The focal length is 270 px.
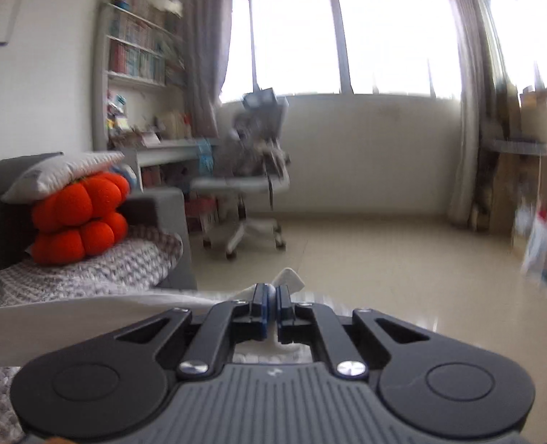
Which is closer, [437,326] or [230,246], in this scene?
[437,326]

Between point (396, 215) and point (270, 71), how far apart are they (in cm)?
160.1

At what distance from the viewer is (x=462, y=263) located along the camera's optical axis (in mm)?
1252

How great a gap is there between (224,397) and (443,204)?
7.780 feet

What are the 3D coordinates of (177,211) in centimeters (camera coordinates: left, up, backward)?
(35.3, 3.8, -94.8)

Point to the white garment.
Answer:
[72, 318]

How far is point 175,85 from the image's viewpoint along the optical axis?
1922 mm

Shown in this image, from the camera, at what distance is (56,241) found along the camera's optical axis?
23.70 inches

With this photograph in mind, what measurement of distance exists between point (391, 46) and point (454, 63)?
1.935 ft

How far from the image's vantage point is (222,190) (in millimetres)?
1499

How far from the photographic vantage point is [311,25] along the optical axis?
1.833 meters

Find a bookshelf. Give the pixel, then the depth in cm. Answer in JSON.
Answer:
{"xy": [141, 58], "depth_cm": 148.5}

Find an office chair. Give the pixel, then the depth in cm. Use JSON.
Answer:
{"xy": [249, 173], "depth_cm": 160.1}

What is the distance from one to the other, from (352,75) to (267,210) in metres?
1.362

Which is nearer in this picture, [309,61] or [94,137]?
[94,137]

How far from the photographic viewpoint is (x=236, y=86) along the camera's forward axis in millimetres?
2117

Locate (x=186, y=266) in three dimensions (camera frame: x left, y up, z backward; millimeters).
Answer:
(341, -172, -1006)

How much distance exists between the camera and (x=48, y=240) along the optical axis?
1.987ft

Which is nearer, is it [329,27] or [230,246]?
[230,246]

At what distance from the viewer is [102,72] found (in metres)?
1.197
